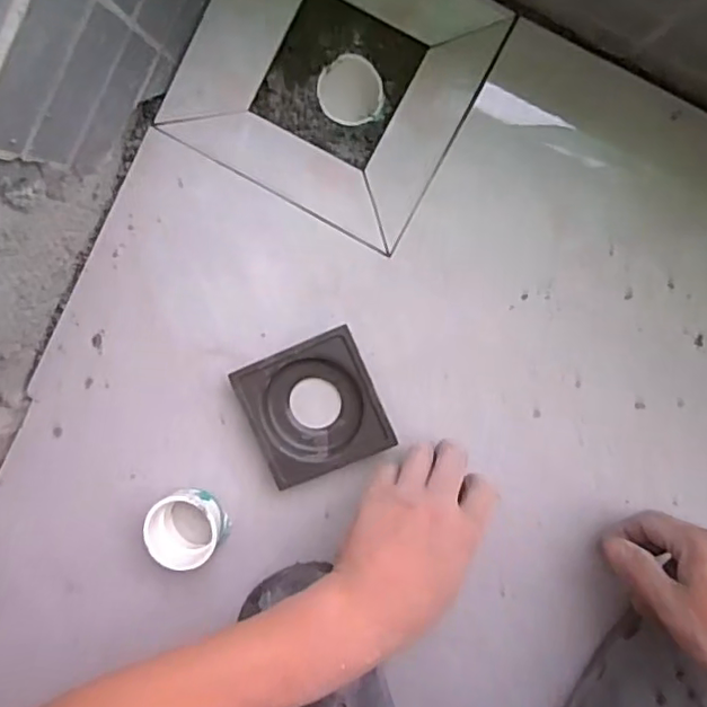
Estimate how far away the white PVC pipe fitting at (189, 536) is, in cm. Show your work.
Opposite edges: (142, 531), (227, 531)
Actual size ≈ 6.6 cm
Size in pixels = 227 − 142 = 85 px
Focal length ≈ 640 px
Distance = focal length × actual size ÷ size in pixels = 640 × 6.6 ÷ 85 = 49.7 cm
